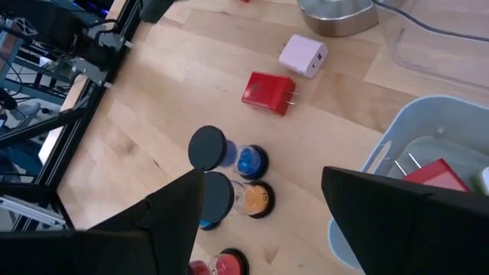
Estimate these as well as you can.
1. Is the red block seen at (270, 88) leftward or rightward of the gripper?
right
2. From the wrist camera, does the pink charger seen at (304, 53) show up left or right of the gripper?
right
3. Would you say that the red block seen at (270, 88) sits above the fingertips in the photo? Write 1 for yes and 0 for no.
1
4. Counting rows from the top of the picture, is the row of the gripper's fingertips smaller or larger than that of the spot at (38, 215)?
smaller
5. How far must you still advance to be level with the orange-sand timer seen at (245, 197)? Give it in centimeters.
12.8 centimeters
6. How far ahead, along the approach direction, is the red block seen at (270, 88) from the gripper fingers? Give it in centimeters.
21.6 centimeters
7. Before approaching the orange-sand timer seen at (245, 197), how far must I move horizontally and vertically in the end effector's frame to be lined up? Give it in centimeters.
left: 0.9 centimeters, down: 9.7 centimeters
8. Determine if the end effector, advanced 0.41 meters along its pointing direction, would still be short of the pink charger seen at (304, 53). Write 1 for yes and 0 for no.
0
